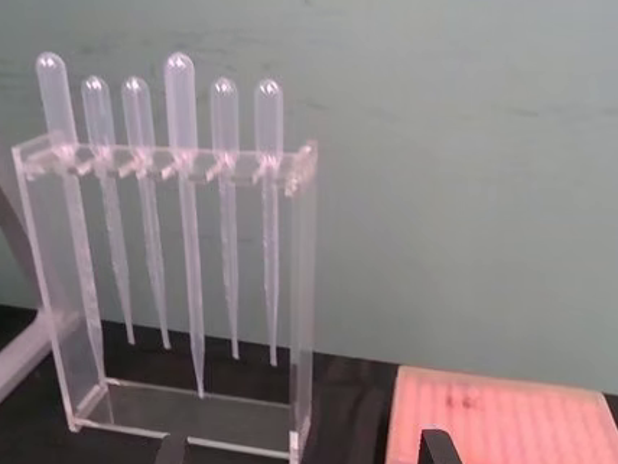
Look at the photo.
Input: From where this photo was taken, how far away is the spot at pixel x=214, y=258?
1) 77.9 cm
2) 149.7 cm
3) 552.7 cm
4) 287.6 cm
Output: 1) 77.9 cm
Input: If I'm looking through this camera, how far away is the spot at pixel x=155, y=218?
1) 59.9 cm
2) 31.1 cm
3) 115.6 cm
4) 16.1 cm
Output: 2) 31.1 cm
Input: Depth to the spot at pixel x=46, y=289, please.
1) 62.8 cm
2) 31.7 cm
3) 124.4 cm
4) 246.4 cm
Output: 2) 31.7 cm
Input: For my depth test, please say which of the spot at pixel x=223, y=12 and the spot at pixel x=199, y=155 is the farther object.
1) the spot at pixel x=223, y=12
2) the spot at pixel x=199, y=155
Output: 1) the spot at pixel x=223, y=12
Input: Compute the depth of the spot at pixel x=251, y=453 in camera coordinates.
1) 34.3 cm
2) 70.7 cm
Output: 1) 34.3 cm
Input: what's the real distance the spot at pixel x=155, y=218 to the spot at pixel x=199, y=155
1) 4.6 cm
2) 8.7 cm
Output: 1) 4.6 cm
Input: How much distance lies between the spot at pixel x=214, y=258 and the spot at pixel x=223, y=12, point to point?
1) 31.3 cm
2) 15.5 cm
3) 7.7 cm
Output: 1) 31.3 cm
